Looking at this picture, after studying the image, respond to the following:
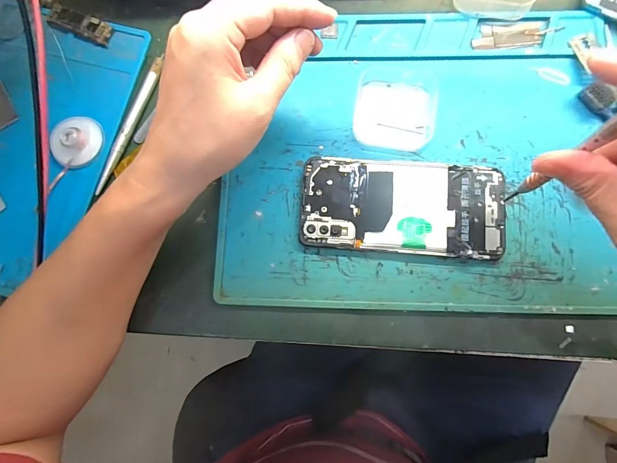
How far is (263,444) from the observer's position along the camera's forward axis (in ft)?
1.286

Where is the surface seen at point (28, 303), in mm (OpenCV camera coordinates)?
(-168, 43, 198)

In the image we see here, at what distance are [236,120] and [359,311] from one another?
6.30 inches

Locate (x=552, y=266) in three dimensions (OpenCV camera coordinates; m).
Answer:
(0.183, 0.026, 0.248)

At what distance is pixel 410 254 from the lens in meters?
0.255

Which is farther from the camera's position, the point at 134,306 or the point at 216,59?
the point at 134,306

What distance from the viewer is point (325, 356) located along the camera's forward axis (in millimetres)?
484

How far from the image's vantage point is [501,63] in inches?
10.88

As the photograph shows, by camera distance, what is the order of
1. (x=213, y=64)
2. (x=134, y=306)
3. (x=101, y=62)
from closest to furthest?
1. (x=213, y=64)
2. (x=134, y=306)
3. (x=101, y=62)

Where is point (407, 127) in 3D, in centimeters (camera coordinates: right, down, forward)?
(8.1, -8.5, 27.1)

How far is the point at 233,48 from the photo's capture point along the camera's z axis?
174 millimetres

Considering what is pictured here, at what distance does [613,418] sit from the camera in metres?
0.859

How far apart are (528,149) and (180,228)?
0.287 m

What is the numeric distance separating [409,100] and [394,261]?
0.134m

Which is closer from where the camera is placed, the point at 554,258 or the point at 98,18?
the point at 554,258

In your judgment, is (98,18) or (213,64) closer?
(213,64)

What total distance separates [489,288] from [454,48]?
20.0cm

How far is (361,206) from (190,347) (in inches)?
36.27

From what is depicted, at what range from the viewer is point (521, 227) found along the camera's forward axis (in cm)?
25.4

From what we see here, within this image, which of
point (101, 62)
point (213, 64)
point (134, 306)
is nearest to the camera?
point (213, 64)

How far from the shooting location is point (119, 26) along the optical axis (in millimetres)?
295

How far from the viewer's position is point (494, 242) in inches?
9.68

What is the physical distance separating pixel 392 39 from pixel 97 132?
0.863ft
